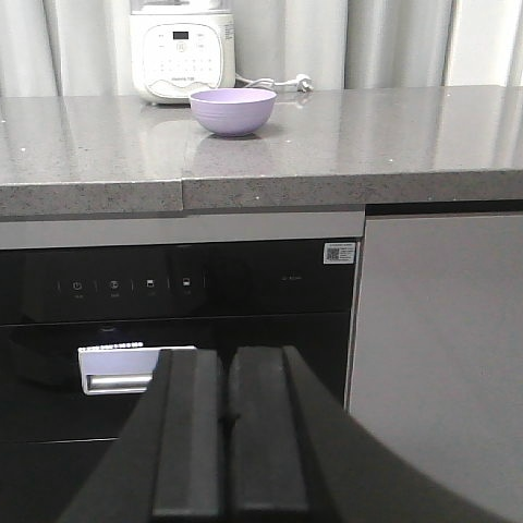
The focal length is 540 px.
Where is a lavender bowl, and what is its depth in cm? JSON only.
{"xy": [228, 111], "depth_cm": 76.7}
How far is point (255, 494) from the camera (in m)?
0.07
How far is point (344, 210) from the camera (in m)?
0.66
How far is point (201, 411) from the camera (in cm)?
9.1
